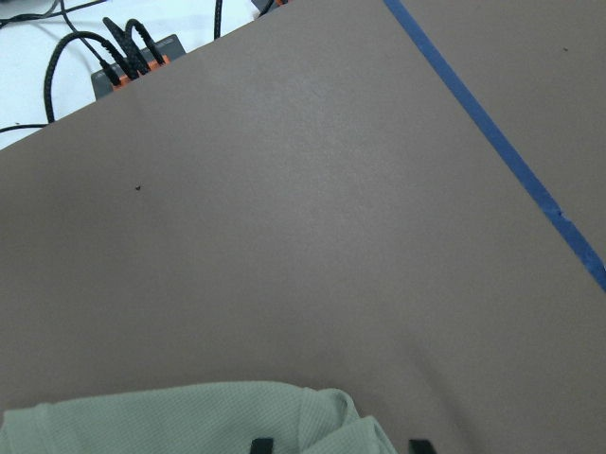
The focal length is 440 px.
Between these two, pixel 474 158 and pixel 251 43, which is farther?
pixel 251 43

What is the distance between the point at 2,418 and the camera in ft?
0.828

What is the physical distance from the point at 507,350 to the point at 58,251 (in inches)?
10.88

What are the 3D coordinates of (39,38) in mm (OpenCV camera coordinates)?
(-287, -203, 472)

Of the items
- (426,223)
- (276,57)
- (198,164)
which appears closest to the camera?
(426,223)

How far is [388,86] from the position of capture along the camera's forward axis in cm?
29.4

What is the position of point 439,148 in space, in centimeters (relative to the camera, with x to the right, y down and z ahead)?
(8.6, -4.9, 27.7)

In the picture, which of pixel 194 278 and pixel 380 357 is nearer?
pixel 380 357

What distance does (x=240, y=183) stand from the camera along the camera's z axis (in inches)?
11.13

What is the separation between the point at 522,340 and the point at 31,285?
0.293m

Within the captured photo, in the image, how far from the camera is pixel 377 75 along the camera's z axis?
0.977 ft

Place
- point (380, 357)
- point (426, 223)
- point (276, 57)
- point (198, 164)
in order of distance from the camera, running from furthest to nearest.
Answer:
point (276, 57) → point (198, 164) → point (426, 223) → point (380, 357)

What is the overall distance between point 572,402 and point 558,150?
5.72 inches

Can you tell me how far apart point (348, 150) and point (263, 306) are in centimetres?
11.3

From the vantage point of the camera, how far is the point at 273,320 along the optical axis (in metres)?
0.253

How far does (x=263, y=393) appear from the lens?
229 millimetres

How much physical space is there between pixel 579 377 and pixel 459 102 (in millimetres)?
176

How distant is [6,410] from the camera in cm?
25.3

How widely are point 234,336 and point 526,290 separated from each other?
168 mm

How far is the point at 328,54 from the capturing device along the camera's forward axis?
0.307 metres

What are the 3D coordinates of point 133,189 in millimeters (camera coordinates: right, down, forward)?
(-112, -24, 289)

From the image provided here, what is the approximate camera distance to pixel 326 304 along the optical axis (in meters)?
0.253

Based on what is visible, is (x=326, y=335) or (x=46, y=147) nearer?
(x=326, y=335)
